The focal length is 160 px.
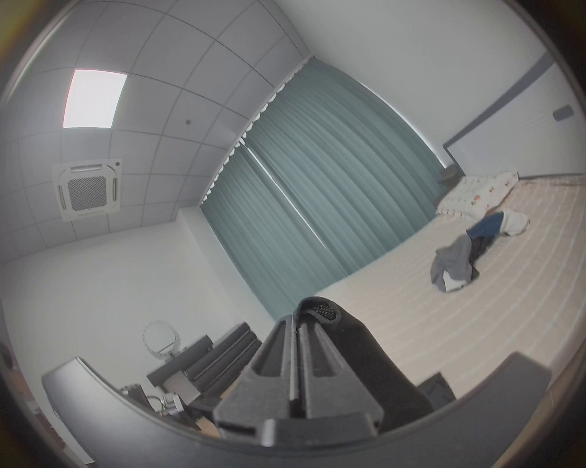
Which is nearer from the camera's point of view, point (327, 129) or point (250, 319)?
point (327, 129)

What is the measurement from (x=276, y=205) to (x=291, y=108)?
54.62 inches

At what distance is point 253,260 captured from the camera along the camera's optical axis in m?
2.595

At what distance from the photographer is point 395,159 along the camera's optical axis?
1.439 m

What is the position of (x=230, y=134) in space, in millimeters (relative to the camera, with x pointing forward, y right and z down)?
(2084, -943, -1528)

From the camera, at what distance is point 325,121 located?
65.67 inches

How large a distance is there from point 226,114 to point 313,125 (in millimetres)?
1183

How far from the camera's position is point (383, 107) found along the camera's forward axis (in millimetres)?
1342

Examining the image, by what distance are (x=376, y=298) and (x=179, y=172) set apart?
112.56 inches

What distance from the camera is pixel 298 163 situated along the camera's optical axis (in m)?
1.936

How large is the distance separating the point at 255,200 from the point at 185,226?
1519mm

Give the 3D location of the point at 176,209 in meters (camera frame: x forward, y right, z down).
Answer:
(2.606, -2.236, -0.469)

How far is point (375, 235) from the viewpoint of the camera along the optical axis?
5.568 feet

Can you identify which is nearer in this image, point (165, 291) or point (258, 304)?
point (165, 291)

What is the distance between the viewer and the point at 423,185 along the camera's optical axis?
4.468 ft

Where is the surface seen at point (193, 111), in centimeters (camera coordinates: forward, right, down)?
(139.7, -117.6, -145.9)

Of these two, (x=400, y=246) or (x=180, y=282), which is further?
(x=180, y=282)

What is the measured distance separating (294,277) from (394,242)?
1422 mm

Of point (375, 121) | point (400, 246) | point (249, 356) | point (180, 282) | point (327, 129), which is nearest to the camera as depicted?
point (400, 246)

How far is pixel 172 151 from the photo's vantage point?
165.1 centimetres

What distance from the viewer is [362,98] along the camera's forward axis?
1.410 m

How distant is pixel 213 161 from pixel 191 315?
2.528 metres

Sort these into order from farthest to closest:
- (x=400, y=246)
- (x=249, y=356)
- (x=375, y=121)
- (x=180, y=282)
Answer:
(x=180, y=282), (x=249, y=356), (x=375, y=121), (x=400, y=246)
